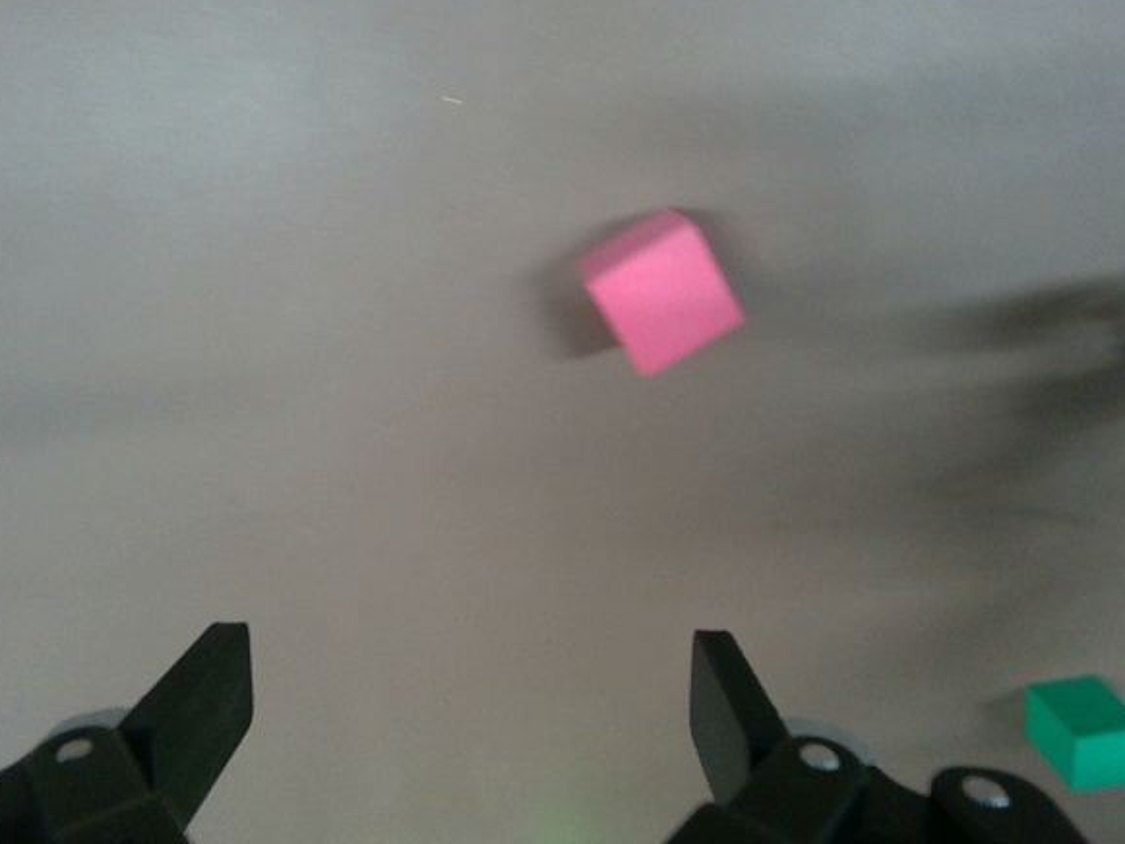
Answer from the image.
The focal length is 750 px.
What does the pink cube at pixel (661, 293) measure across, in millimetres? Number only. 61
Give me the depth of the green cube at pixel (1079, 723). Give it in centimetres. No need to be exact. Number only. 52
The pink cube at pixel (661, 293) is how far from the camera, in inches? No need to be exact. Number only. 15
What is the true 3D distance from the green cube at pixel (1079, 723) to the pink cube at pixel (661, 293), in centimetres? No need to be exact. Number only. 45
